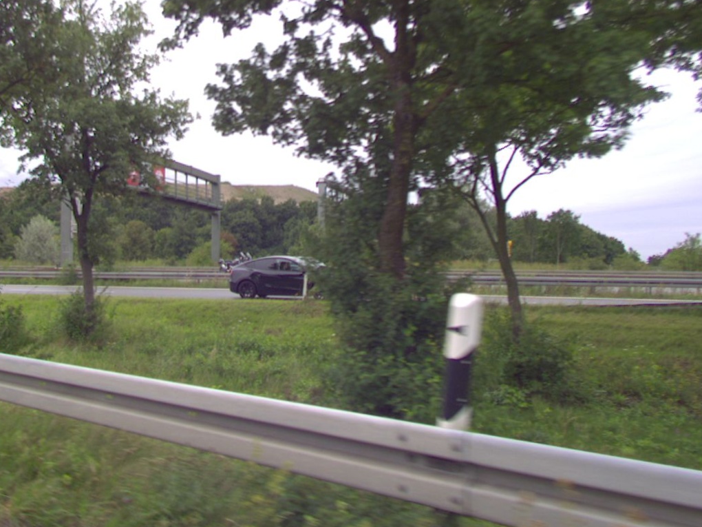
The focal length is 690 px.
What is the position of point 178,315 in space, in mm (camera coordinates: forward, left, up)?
(21896, 5622, -1674)

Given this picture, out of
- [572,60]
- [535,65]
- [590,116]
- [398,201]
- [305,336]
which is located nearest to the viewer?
[572,60]

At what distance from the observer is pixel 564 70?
20.3ft

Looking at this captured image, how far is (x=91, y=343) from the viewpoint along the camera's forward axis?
17150 mm

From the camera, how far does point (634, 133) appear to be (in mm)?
8202

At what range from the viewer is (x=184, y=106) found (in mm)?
19331

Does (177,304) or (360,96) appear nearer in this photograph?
(360,96)

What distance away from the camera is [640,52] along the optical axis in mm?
5294

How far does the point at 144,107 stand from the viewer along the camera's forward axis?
59.2 ft

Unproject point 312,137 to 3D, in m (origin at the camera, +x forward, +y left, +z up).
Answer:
(7.03, 0.41, 1.25)

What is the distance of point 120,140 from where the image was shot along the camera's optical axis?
58.0 feet

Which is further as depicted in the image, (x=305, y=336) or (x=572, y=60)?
(x=305, y=336)

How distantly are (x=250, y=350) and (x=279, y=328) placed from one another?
120 inches

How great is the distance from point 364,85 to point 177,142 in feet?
46.0

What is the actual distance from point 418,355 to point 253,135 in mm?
10980

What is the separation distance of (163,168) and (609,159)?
49.6ft

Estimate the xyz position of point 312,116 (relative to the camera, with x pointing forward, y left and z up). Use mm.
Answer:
(7041, 413, 1463)

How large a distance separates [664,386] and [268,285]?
13.5m

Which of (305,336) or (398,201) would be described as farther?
(305,336)

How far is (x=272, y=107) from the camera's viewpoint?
21.5 ft

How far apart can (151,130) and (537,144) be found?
396 inches

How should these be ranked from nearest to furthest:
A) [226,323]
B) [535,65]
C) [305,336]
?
[535,65]
[305,336]
[226,323]

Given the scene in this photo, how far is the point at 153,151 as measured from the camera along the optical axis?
20152 millimetres
